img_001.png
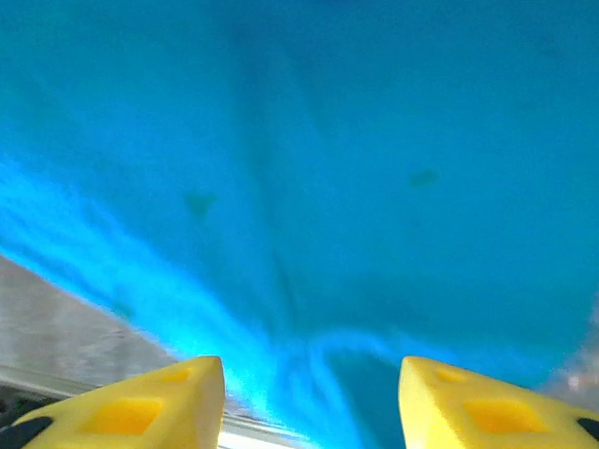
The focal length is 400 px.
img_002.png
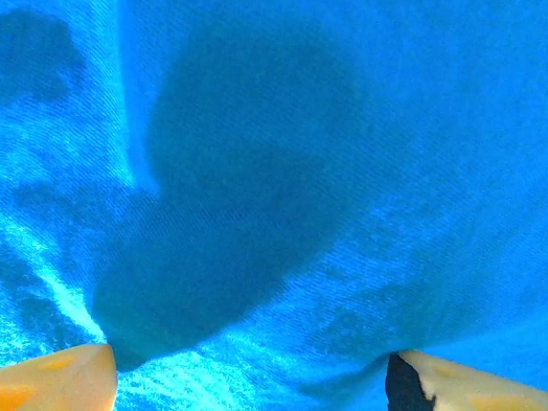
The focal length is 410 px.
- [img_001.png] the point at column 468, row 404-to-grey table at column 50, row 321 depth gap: 345 millimeters.
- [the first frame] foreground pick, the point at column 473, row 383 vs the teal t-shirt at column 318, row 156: The point at column 473, row 383.
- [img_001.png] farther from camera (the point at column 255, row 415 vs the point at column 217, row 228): The point at column 255, row 415.
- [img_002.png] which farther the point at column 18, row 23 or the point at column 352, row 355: The point at column 352, row 355.
